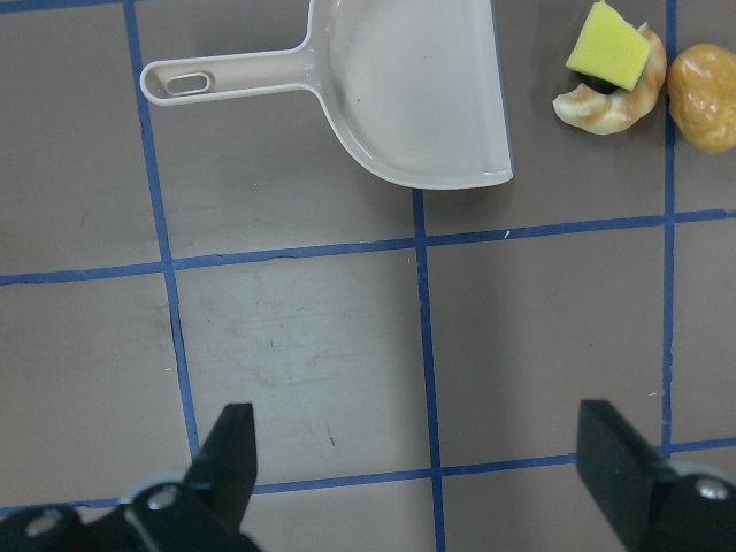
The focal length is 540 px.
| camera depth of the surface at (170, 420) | 53.3 centimetres |
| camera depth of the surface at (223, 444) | 12.0 centimetres |
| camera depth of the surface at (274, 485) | 54.9 centimetres |
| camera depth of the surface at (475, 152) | 49.9 centimetres |
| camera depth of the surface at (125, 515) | 9.4 centimetres |
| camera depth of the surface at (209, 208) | 50.0 centimetres |
